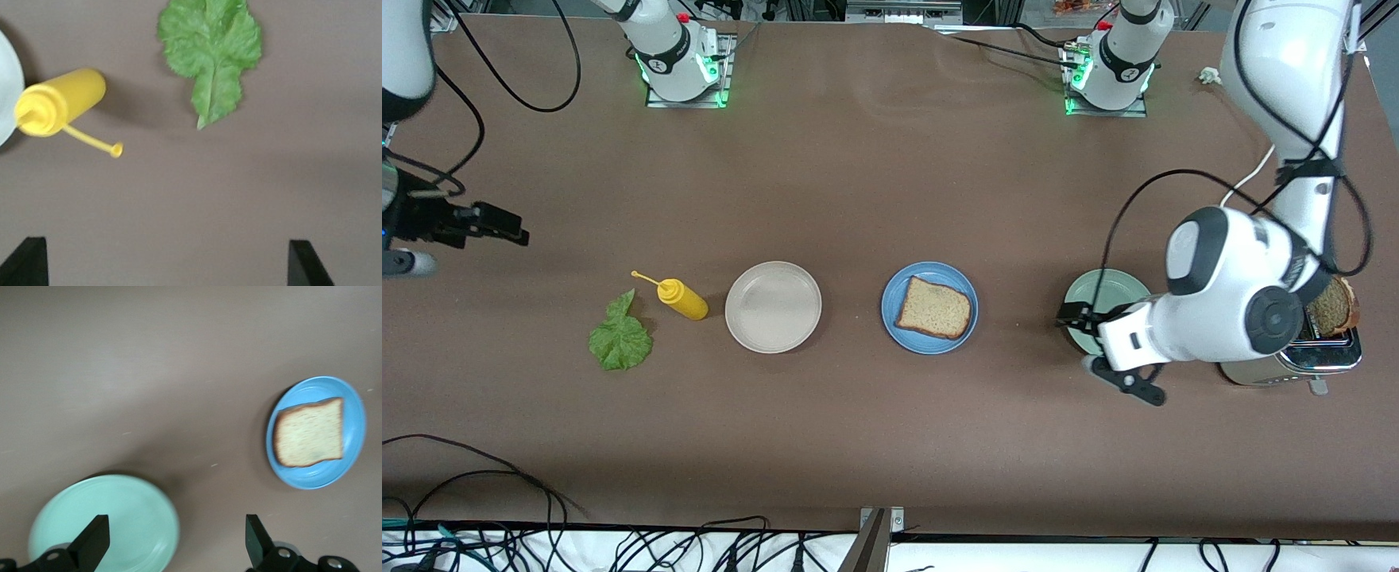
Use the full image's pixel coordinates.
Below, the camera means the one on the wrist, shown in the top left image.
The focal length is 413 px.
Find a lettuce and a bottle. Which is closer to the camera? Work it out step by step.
Lettuce: at (212, 45), depth ≈ 47.6 cm
Bottle: at (63, 101), depth ≈ 37.8 cm
Depths: 37.8 < 47.6
Closer: bottle
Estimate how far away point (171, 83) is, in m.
0.51
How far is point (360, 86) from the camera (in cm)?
49.5
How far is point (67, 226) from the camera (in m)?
0.56
